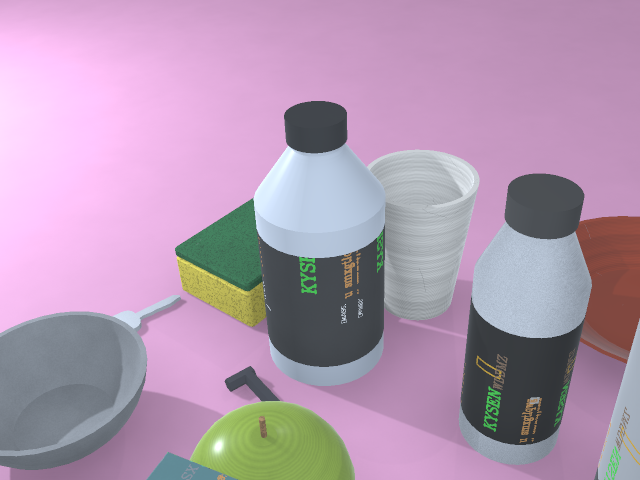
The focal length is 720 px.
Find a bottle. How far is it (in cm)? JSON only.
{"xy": [322, 251], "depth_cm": 34.8}
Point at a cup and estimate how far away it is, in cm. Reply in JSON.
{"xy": [424, 230], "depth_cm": 39.4}
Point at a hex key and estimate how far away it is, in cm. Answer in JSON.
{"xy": [252, 383], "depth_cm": 39.6}
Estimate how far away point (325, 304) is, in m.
0.367
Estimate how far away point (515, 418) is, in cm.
33.5
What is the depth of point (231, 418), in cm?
30.4
